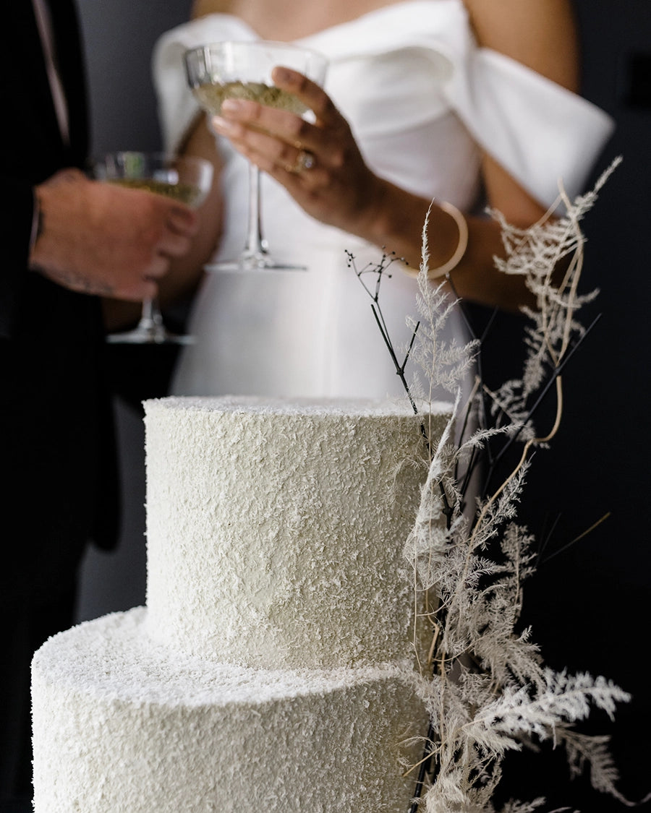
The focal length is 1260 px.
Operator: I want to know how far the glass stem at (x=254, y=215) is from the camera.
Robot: Approximately 88.0 centimeters.
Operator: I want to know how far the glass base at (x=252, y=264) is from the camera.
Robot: Approximately 86.1 centimeters.
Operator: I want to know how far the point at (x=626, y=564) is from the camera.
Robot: Approximately 103.5 centimeters.
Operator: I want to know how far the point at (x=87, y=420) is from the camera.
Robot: Approximately 105.0 centimeters.
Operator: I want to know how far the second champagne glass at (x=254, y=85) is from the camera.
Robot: Approximately 80.3 centimeters.
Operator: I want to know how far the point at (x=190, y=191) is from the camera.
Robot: Approximately 98.0 centimeters.
